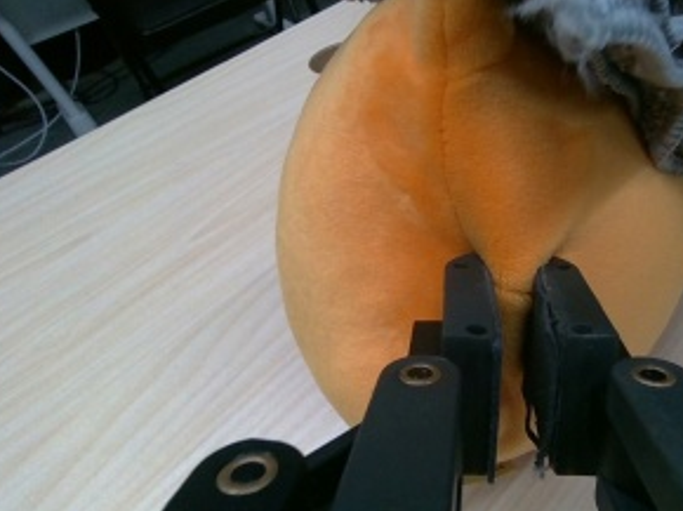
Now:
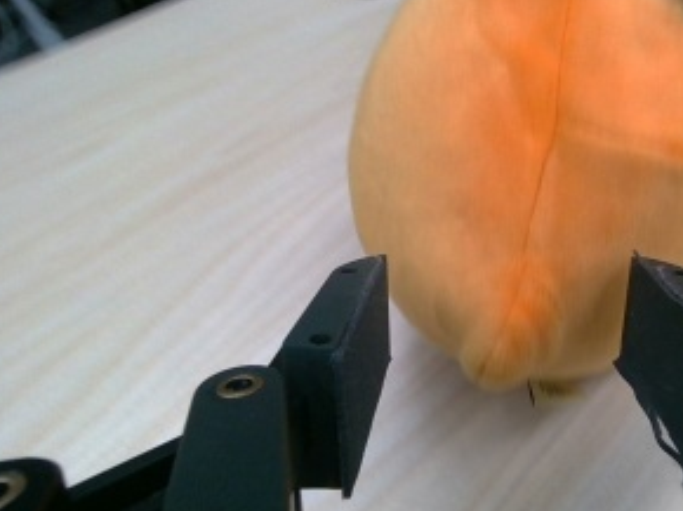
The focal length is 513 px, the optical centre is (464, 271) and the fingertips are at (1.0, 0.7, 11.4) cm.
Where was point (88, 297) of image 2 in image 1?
[67, 385]
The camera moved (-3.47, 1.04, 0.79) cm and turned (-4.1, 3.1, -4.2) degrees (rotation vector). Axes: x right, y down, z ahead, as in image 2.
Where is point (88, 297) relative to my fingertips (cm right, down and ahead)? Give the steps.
In image 1: (67, 385)
Lens distortion: small
Corrected for the turn = (67, 385) rotated by (4.1, -3.1, 4.2) degrees = (19, 320)
Disparity in x = 19 − 88 = -69 px
Pixels from centre = 19 − 464 = -445 px
Depth = (focal length × move right − pixels from centre × move ahead) ÷ disparity = (513 × (-3.47) − (-445) × 0.79) ÷ (-69) = (-1780.11 − (-351.55)) ÷ (-69) = -1428.56 ÷ (-69) = 20.7 cm
Right of the camera ≈ -15.4 cm
Down from the camera ≈ 1.1 cm
From the fingertips = (right, down, depth) − fingertips = (-15.4, 1.1, 20.7) − (1.0, 0.7, 11.4) = (-16.4, 0.4, 9.3) cm
Between the fingers? no
